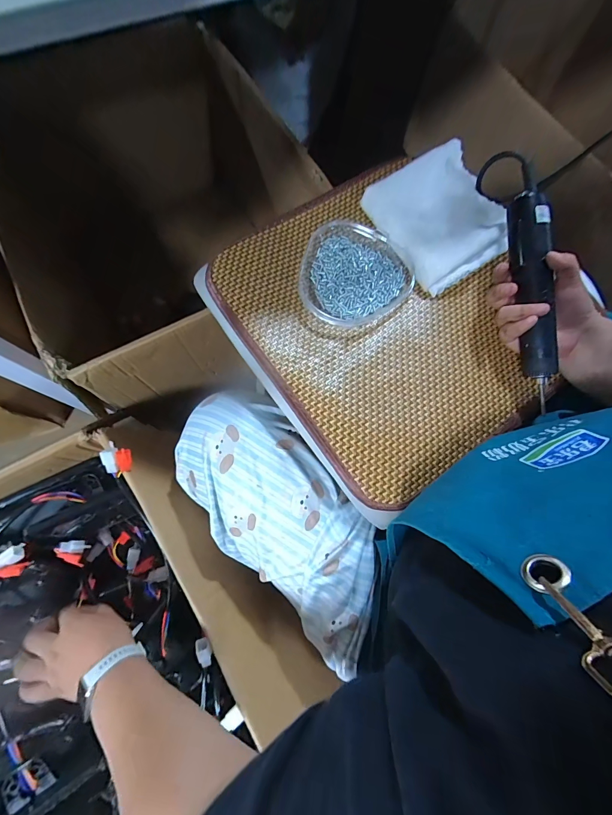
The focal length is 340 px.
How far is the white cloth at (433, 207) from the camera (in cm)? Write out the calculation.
Edge pixels: (404, 165), (473, 271)
Actual span ≈ 16.1 cm
Apparent span = √((473 − 404)² + (271 − 165)²) = 126 px
Distance from the camera = focal length × actual span ÷ apparent span = 340 × 16.1 ÷ 126 = 43.4 cm
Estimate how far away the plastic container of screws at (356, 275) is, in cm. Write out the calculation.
Edge pixels: (299, 278), (414, 278)
Actual span ≈ 14.5 cm
Apparent span = 414 − 299 = 115 px
Distance from the camera = focal length × actual span ÷ apparent span = 340 × 14.5 ÷ 115 = 42.9 cm
